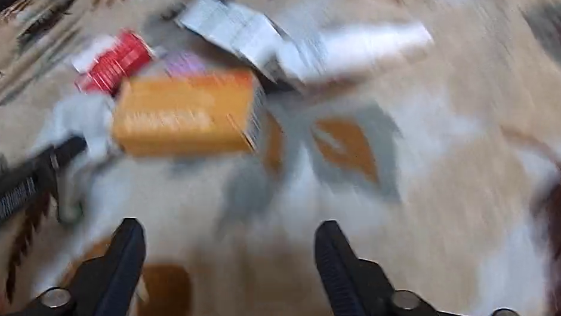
Q1. Distance, the leaf-patterned blanket @ <532, 167> to the orange medicine box @ <203, 113>?
A1. Roughly 19 centimetres

Q2. Tell me the width of the orange medicine box @ <203, 113> in the real world.
A2. Roughly 5 centimetres

Q3. Looking at this picture, how long is the orange medicine box @ <203, 113>?
A3. Roughly 10 centimetres

